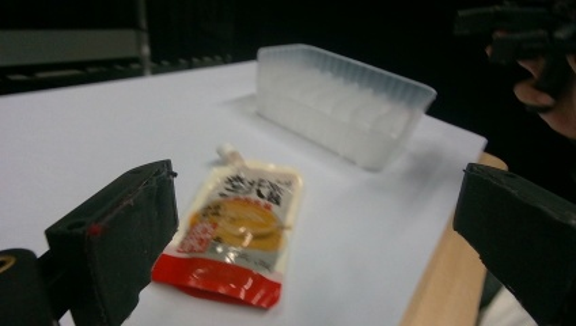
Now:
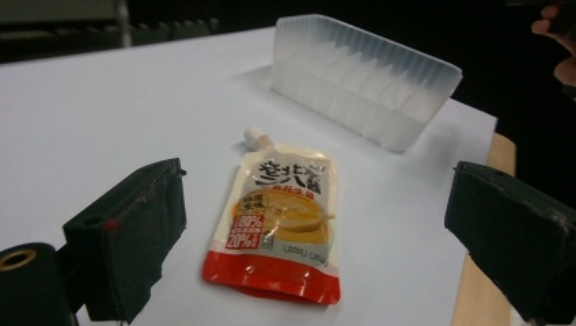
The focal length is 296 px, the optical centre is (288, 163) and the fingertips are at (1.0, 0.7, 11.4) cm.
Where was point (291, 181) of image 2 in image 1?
[252, 193]
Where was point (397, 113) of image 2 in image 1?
[372, 133]
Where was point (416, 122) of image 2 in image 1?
[391, 141]
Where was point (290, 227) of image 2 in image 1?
[239, 234]
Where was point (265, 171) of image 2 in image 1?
[231, 184]
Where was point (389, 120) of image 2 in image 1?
[363, 139]
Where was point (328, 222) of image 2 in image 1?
[282, 231]
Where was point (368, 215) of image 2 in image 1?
[329, 227]
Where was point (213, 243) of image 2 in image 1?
[167, 248]
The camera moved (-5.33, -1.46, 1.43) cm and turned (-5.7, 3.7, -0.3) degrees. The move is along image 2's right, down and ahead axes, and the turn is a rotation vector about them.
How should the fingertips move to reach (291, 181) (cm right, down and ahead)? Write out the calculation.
Same point in image 1: (252, 193)
Lens distortion: small
Corrected for the turn = (252, 193) rotated by (5.7, -3.7, 0.3) degrees = (233, 163)
Shift in x = 233 - 291 = -58 px
Pixels from centre = 233 - 288 = -55 px
Depth = (focal length * move right - pixels from centre * move ahead) / shift = (296 * (-5.33) - (-55) * 1.43) / (-58) = (-1577.68 - (-78.65)) / (-58) = -1499.03 / (-58) = 25.8 cm
Right of the camera = (x - centre x) * depth / focal length = (291 - 288) * 25.8 / 296 = 0.3 cm
Down from the camera = (y - centre y) * depth / focal length = (181 - 163) * 25.8 / 296 = 1.6 cm
From the fingertips = (right, down, depth) - fingertips = (0.3, 1.6, 25.8) - (1.0, 0.7, 11.4) = (-0.7, 0.9, 14.4) cm
Would the fingertips close on that exact spot? no
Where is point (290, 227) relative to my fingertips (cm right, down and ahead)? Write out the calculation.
Same point in image 1: (239, 234)
Lens distortion: small
Corrected for the turn = (239, 234) rotated by (5.7, -3.7, 0.3) degrees = (220, 204)
Shift in x = 220 - 290 = -70 px
Pixels from centre = 220 - 288 = -68 px
Depth = (focal length * move right - pixels from centre * move ahead) / shift = (296 * (-5.33) - (-68) * 1.43) / (-70) = (-1577.68 - (-97.24)) / (-70) = -1480.44 / (-70) = 21.1 cm
Right of the camera = (x - centre x) * depth / focal length = (290 - 288) * 21.1 / 296 = 0.1 cm
Down from the camera = (y - centre y) * depth / focal length = (227 - 163) * 21.1 / 296 = 4.6 cm
From the fingertips = (right, down, depth) - fingertips = (0.1, 4.6, 21.1) - (1.0, 0.7, 11.4) = (-0.9, 3.9, 9.7) cm
Would the fingertips close on that exact spot? no
